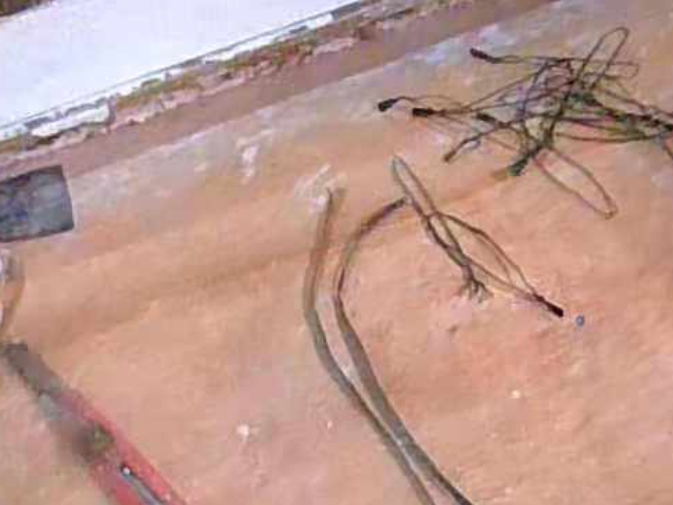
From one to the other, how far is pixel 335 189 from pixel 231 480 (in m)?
0.230

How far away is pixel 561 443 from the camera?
0.550 metres

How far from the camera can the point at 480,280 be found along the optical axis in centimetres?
60.5

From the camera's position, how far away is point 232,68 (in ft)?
2.165

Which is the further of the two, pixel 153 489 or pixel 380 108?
pixel 380 108

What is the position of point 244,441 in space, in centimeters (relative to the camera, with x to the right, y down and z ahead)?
(-6.2, 12.9, 56.0)

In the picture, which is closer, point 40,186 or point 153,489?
point 153,489

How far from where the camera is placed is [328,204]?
2.077 ft

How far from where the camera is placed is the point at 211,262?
62.0cm

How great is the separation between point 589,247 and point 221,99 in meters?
0.309

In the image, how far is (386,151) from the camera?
65.5 centimetres

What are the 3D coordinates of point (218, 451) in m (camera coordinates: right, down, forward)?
(-0.079, 0.135, 0.557)

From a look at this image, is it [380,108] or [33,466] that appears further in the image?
[380,108]

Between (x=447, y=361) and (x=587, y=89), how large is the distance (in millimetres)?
254

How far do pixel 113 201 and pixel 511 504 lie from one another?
366 mm

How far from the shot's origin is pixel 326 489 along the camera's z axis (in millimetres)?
540

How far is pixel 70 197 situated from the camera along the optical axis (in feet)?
2.128

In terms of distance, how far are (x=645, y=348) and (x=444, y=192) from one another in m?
0.190

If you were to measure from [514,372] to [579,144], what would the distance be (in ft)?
0.643

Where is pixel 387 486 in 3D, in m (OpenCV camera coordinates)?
(0.034, 0.155, 0.538)

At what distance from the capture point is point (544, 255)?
611 mm
